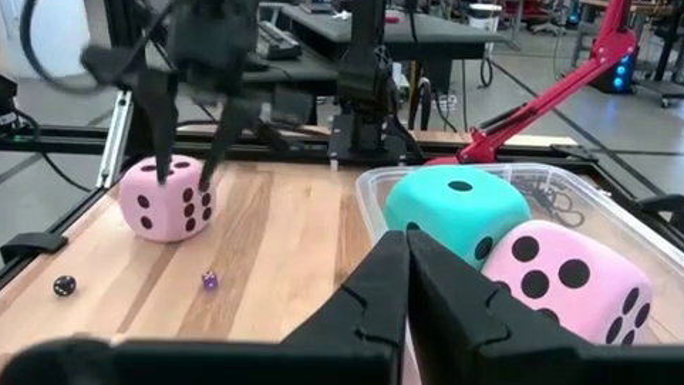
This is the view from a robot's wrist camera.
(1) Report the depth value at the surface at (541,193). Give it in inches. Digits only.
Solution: 16
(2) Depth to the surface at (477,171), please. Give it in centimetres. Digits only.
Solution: 34
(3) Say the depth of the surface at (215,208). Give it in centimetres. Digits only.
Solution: 62
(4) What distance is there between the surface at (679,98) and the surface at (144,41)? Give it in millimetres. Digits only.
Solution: 4947
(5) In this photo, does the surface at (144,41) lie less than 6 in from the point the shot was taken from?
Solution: no
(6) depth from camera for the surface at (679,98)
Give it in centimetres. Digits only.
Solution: 404
